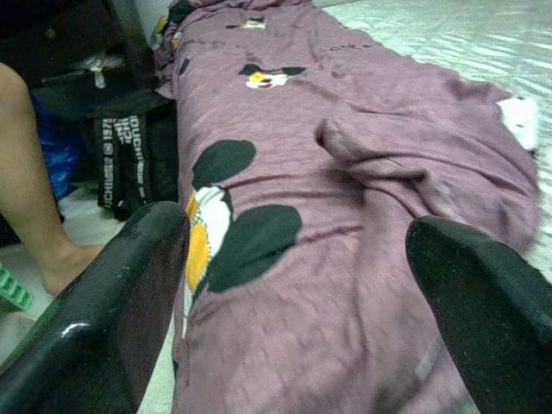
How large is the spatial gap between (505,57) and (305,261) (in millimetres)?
647

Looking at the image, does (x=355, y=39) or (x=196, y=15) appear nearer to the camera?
(x=355, y=39)

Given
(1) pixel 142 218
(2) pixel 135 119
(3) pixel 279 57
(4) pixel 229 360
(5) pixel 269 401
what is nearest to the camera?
(1) pixel 142 218

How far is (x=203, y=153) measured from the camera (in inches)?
18.99

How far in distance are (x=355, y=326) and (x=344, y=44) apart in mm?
726

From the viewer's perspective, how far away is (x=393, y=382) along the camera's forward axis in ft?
0.570

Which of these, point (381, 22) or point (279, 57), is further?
point (381, 22)

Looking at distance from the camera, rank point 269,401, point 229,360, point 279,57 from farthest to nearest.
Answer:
point 279,57 > point 229,360 > point 269,401

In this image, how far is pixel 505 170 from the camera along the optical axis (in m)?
0.279

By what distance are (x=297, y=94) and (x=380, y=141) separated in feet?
1.060

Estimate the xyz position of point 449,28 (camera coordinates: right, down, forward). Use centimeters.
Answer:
(42.8, -43.6, 85.9)

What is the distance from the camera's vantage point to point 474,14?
93.4 centimetres

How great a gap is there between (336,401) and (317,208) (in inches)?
7.25

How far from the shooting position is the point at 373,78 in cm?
58.5

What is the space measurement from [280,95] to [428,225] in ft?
1.729

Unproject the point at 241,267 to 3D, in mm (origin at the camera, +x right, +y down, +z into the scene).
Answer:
(-30, 52, 295)

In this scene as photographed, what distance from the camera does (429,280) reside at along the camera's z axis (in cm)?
9.1

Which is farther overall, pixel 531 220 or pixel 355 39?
pixel 355 39

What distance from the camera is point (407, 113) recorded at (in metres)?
0.318

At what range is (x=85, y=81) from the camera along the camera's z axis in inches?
37.58

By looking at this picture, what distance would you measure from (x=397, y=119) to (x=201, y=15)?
1.066 m

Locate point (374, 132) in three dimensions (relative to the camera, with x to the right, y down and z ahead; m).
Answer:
(0.082, -0.061, 0.292)

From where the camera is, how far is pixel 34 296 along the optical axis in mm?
868
